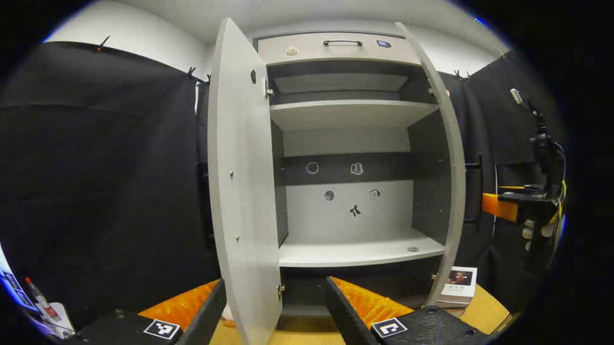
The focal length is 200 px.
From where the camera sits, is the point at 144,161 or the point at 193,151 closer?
the point at 144,161

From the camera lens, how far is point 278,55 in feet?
1.53

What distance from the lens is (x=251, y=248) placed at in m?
0.28

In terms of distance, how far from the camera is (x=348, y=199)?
700mm

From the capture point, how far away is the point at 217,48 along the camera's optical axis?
22.3cm

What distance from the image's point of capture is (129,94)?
547 millimetres

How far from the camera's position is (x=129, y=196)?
56.2 centimetres

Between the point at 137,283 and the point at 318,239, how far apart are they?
0.81m

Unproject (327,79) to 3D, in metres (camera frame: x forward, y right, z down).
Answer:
(0.597, 0.080, -0.351)

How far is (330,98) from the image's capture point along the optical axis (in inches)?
28.04

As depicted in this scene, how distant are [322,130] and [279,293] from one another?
60.7cm

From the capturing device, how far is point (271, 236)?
15.34 inches

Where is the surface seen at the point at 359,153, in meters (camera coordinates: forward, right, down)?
(0.702, 0.193, -0.081)

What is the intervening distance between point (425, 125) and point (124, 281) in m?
1.31

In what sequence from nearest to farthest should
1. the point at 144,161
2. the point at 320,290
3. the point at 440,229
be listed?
the point at 440,229 < the point at 320,290 < the point at 144,161

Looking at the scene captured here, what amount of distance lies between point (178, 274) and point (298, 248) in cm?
70.3

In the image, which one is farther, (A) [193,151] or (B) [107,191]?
(A) [193,151]
